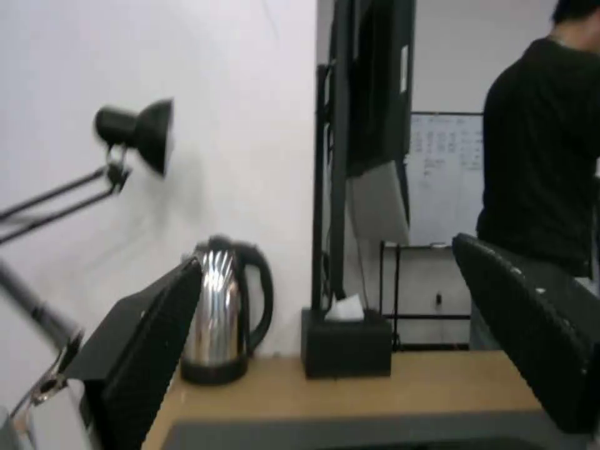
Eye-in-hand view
The scene depth at pixel (x=481, y=199) is 2.6 m.
The distance between the lens and pixel (x=439, y=230) is 2.7 m.
The z-distance from the camera to pixel (x=65, y=253) is 0.7 m.
Of pixel (x=570, y=333) and pixel (x=231, y=434), the camera is closer to pixel (x=570, y=333).
A string stretched from pixel (x=481, y=199) to pixel (x=457, y=208) would measure 0.2 m.
Measured from the camera, the farther of pixel (x=457, y=208) and pixel (x=407, y=209) is pixel (x=457, y=208).
